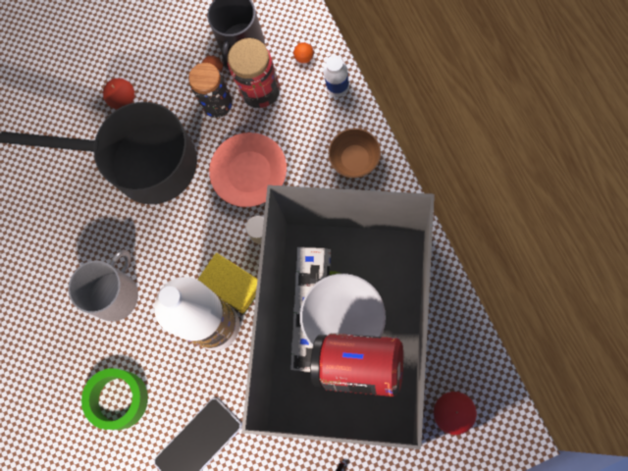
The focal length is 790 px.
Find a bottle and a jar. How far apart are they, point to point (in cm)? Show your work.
Bottle: at (196, 314), depth ≈ 115.8 cm
Jar: at (210, 89), depth ≈ 139.4 cm
Offset in the image plane ≈ 37.5 cm
Depth offset = 139.4 − 115.8 = 23.6 cm
Total distance = √(offset in the image plane² + depth offset²) = √(37.5² + 23.6²) = 44.3 cm
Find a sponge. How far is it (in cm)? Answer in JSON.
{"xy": [230, 283], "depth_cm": 138.9}
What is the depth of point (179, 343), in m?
1.409
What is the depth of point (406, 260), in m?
1.405
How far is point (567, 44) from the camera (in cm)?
235.8
